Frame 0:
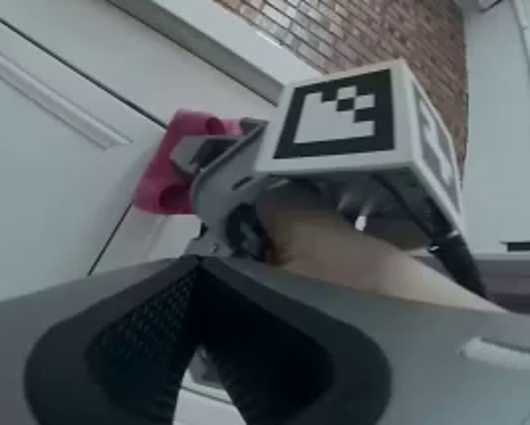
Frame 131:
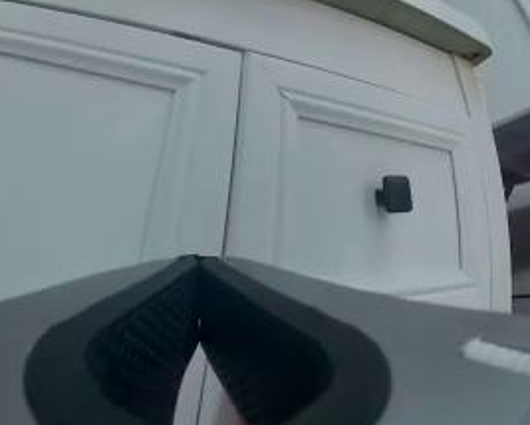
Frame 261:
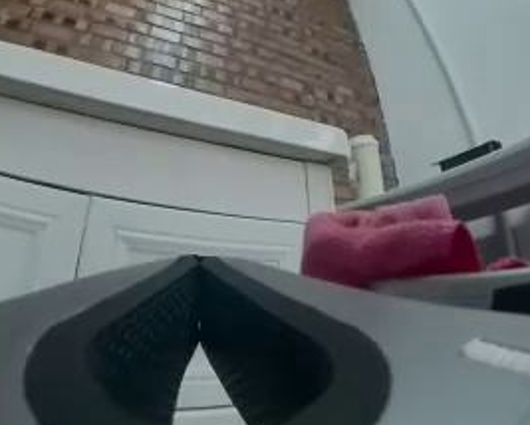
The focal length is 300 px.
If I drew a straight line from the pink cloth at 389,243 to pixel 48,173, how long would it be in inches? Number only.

12.7

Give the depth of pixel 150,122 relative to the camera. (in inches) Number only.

12.9

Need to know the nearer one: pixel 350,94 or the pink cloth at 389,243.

pink cloth at 389,243

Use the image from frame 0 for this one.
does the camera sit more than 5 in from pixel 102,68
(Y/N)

Y.

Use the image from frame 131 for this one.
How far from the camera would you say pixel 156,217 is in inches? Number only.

7.3

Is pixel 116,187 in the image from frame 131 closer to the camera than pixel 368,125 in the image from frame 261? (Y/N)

Y.

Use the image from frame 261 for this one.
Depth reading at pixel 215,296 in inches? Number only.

4.3

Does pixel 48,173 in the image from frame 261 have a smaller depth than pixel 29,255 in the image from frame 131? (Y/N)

N.

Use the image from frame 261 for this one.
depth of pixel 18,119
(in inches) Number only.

10.1

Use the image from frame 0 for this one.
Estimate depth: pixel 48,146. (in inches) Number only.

9.2

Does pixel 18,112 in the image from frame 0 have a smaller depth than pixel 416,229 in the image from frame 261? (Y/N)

N.

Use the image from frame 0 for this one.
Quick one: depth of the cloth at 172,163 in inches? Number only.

9.0

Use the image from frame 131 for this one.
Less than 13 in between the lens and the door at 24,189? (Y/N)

Y.

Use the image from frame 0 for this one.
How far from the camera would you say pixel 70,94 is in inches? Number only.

9.4

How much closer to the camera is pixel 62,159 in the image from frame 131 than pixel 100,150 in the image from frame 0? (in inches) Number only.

3.6

